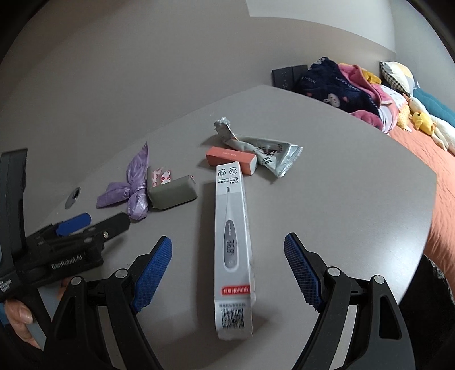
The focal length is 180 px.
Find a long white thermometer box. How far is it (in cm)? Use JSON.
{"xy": [233, 250], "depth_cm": 13.0}
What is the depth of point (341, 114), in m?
0.268
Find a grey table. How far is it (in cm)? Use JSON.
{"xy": [355, 182], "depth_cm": 17.0}
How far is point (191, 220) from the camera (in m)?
0.190
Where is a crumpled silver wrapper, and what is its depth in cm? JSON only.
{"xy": [264, 151], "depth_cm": 22.3}
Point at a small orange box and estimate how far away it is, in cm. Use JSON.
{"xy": [230, 156], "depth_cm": 21.3}
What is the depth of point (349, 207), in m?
0.154
